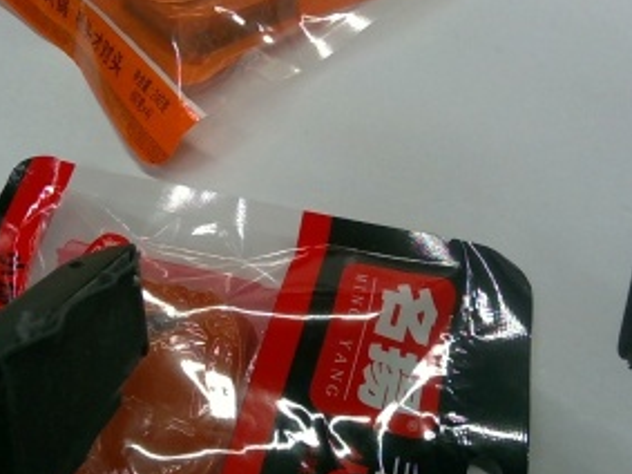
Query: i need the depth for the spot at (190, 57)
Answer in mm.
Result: 180
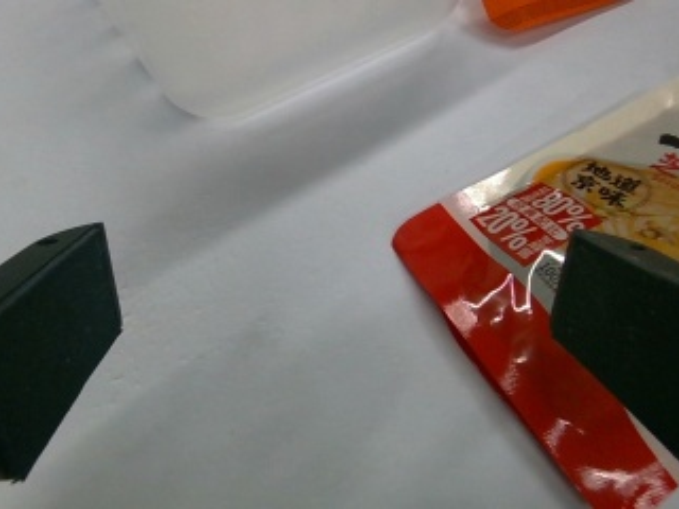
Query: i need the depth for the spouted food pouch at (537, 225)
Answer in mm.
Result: 141
